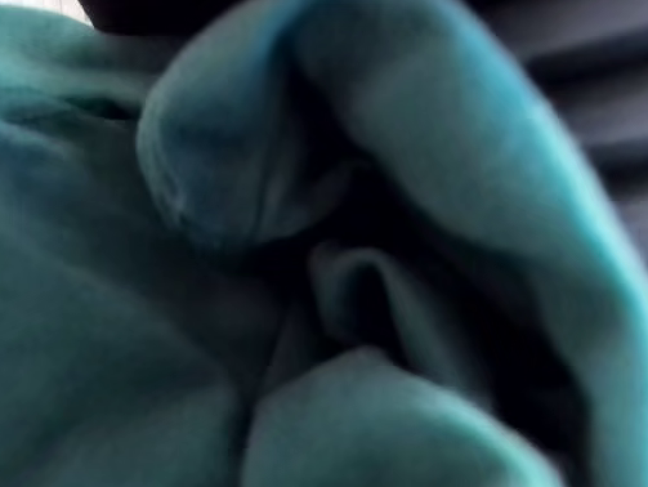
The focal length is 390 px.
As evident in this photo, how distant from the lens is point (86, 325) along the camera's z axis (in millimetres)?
63

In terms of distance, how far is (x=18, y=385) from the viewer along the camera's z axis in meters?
0.058

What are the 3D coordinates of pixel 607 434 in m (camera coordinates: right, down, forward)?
(0.034, 0.023, 0.046)

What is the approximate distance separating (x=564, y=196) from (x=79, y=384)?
7.3 cm

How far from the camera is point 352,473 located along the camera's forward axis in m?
0.045

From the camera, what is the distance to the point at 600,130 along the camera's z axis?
0.066 m

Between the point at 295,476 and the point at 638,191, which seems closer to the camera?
the point at 295,476

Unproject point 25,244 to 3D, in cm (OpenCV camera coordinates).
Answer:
(-5.2, 0.0, 6.8)

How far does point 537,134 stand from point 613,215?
0.117 feet

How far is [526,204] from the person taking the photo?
4.8 cm

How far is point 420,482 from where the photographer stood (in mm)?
42

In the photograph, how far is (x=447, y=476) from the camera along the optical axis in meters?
0.041

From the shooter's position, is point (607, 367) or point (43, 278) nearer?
point (607, 367)

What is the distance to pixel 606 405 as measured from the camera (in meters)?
0.046

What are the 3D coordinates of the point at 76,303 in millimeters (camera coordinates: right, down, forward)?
(-42, 10, 65)

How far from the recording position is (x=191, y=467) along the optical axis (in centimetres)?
5.1

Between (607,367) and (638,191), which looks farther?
(638,191)

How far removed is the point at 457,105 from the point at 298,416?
0.045 meters

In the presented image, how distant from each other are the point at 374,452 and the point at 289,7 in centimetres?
5.8

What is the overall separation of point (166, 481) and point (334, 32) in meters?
0.065
